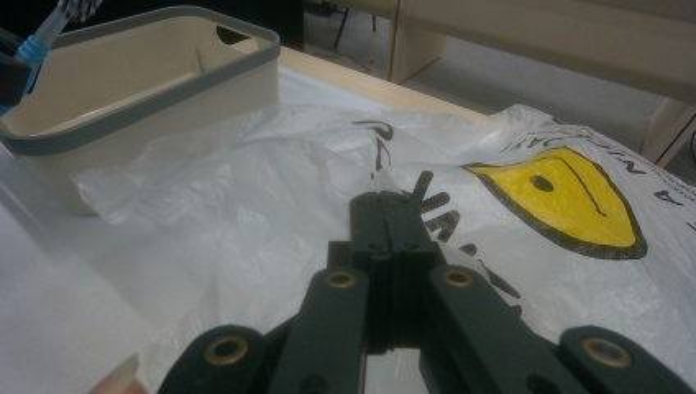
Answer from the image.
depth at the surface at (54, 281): 26.6 cm.
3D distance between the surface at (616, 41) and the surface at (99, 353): 167.3 cm.
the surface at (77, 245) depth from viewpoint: 29.0 cm.
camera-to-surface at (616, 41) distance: 127.4 cm.
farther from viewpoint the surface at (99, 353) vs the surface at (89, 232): The surface at (89, 232).
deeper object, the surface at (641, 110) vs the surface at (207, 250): The surface at (641, 110).
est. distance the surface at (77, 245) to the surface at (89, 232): 1.4 cm.
